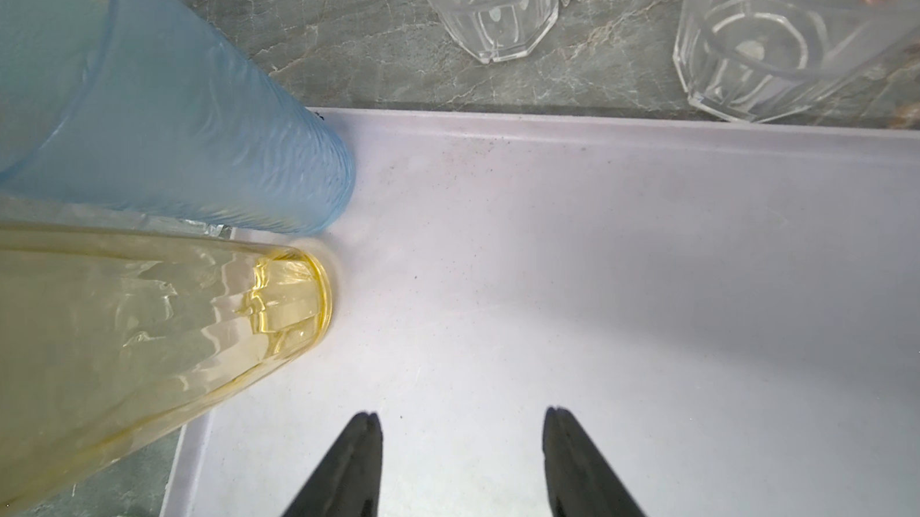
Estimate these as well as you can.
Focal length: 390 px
1. From the camera's view, is it false that the tall ribbed blue tumbler is to the left of the gripper?
No
2. Which direction, right or left, would the tall ribbed blue tumbler travel in this view if relocated to the gripper's other side?
Right
